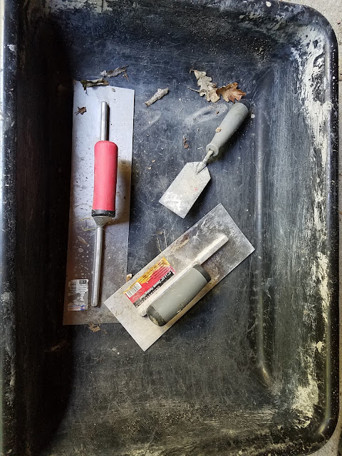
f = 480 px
length the gray trowel handle at [229, 125] please
Answer in centimetres. Tell me briefly. Somewhere around 11.4cm.
open gripper how much for the red rubber grip at [105, 175], in centimetres? Answer in a sentence. My estimate is 3.6cm.
Wider than 2.1cm? I mean the metal trowel blade at [185, 189]. Return a boolean. True
Along whichever side is longest, how long is the small leaf fragment at [206, 86], in centimetres? Tell me briefly. Around 6.8cm, longest side.
